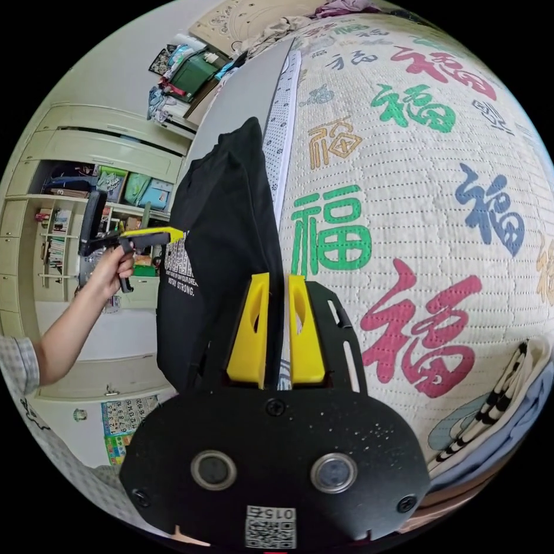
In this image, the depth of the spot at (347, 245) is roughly 18.0cm.
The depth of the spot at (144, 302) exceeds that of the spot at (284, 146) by 193.0cm.
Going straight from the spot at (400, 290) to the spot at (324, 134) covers 24.5cm.
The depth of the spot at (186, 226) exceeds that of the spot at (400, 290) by 29.5cm.
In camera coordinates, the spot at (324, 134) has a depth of 19.7cm.
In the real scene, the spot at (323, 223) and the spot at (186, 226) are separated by 40.5cm, point to point.
